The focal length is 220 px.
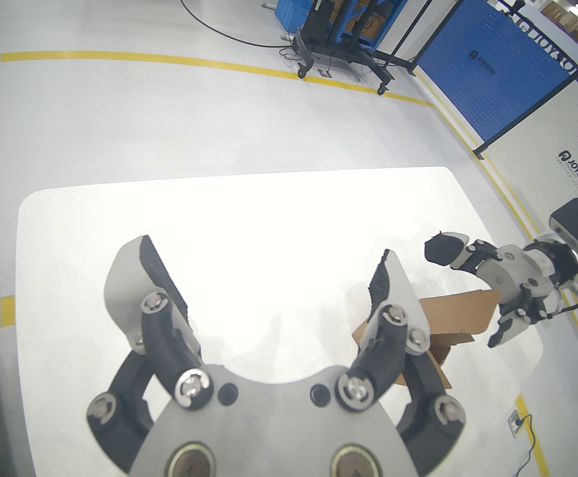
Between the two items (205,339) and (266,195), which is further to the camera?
(266,195)

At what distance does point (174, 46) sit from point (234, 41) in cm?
55.5

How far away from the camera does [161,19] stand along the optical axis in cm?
155.4

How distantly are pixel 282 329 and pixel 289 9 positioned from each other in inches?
120.29

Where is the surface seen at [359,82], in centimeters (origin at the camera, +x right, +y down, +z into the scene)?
(87.3, -167.4, 218.1)

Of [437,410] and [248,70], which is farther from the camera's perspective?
[248,70]

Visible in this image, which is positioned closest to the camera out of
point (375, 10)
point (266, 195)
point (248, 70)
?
point (266, 195)

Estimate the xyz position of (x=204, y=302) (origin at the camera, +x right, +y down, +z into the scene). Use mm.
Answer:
(-90, 75, 270)

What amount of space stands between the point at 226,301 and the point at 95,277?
0.151 metres

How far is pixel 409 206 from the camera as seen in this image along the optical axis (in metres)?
0.514

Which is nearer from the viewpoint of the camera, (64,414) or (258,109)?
(64,414)

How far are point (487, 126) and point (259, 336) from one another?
3509 millimetres

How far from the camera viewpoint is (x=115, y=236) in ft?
0.850

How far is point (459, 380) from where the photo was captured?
374 millimetres

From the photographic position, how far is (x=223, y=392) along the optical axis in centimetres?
5.6

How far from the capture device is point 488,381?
39.6cm

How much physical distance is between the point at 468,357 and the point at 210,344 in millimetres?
495

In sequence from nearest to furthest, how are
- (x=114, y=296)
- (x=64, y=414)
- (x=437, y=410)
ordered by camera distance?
(x=437, y=410)
(x=114, y=296)
(x=64, y=414)

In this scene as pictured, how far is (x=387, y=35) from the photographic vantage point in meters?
2.400

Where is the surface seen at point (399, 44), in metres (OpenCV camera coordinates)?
(1.440, -2.304, 2.333)

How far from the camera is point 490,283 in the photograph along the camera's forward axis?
263mm

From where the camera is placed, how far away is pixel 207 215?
319 millimetres

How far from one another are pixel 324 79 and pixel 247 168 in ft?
4.805
